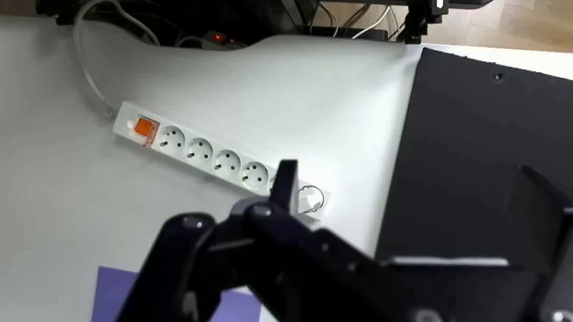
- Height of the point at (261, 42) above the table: 0 cm
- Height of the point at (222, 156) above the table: 3 cm
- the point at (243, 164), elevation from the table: 3 cm
